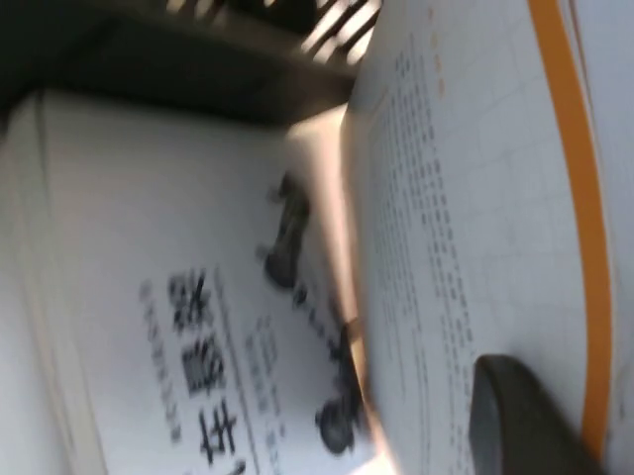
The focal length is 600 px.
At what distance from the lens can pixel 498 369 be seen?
103 millimetres

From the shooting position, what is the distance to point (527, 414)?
0.286 feet
